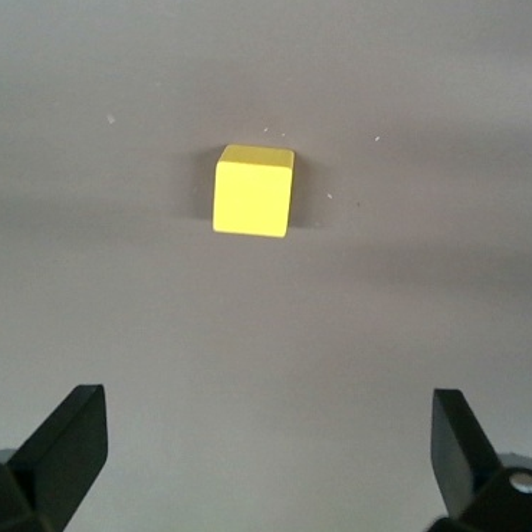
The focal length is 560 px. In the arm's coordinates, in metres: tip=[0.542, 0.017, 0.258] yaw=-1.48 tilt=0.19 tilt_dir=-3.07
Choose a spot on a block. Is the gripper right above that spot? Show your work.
Block: at (252, 191)
Spot straight below the gripper: (292, 193)
Offset right in the picture ≈ -0.026 m
Offset up in the picture ≈ 0.001 m
Picture right, in the arm's axes = (cos(yaw), sin(yaw)) = (cos(-1.48), sin(-1.48)) = (0.091, -0.996)
Picture up, in the arm's axes = (-sin(yaw), cos(yaw)) = (0.996, 0.091)
Move = offset right * picture right + offset up * picture up = -0.026 * (0.091, -0.996) + 0.001 * (0.996, 0.091) = (-0.001, 0.026) m
New position = tip + move = (0.542, 0.017) + (-0.001, 0.026) = (0.541, 0.043) m
Length of the move = sqrt((-0.001)^2 + 0.026^2) = 0.026 m
Lined up (within 0.02 m)? 0.026 >= 0.02, so no
